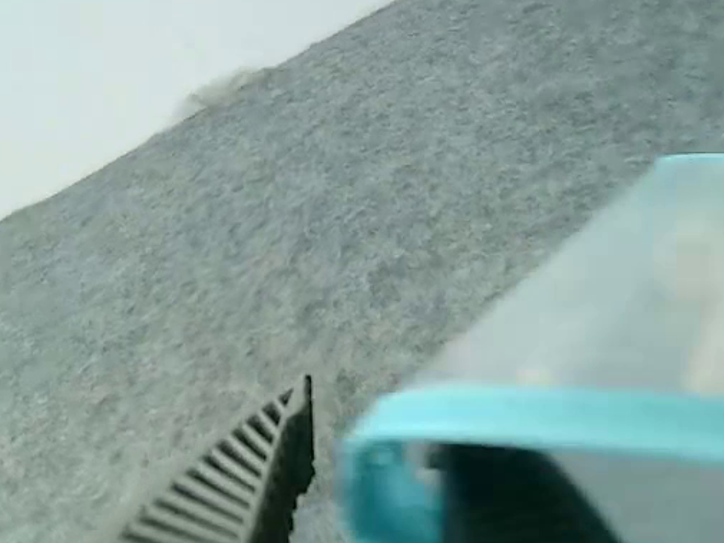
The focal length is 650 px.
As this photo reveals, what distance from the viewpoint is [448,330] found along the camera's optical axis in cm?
23.2

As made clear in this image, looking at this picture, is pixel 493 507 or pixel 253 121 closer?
pixel 493 507

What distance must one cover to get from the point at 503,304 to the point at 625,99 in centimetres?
11.1

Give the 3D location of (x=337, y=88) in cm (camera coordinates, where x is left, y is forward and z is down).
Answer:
(1.3, 34.1, -9.6)

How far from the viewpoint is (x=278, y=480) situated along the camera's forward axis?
0.325 feet

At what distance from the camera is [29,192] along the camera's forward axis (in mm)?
380

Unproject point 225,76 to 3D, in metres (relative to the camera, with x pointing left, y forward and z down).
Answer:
(0.079, 0.382, -0.114)

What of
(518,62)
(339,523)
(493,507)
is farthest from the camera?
(518,62)

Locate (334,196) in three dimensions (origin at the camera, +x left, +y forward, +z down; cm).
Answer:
(1.2, 29.5, -3.4)

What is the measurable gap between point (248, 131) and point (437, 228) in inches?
5.44

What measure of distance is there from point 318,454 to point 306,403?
0.112m

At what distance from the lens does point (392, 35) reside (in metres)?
0.350

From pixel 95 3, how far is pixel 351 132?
155 mm

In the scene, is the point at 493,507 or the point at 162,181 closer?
the point at 493,507

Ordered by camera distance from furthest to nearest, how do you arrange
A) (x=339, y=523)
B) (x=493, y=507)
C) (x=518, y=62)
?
(x=518, y=62) → (x=339, y=523) → (x=493, y=507)

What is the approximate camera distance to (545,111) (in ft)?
0.913

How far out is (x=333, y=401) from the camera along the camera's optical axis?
0.233 metres

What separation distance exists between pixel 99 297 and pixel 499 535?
27.1 cm

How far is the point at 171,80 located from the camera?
37.7 centimetres

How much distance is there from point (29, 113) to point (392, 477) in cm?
33.8

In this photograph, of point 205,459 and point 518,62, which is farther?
point 518,62

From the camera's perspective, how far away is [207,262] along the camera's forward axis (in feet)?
0.982

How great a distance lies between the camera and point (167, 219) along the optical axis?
0.328 m
